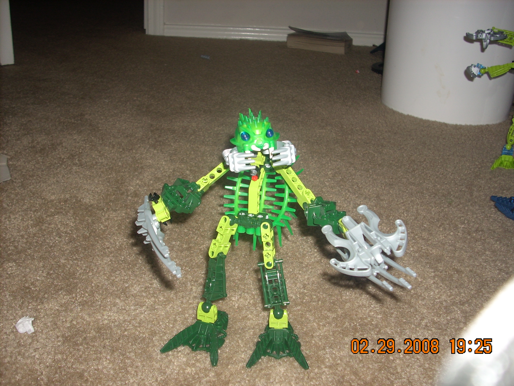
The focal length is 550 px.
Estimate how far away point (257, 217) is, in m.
0.388
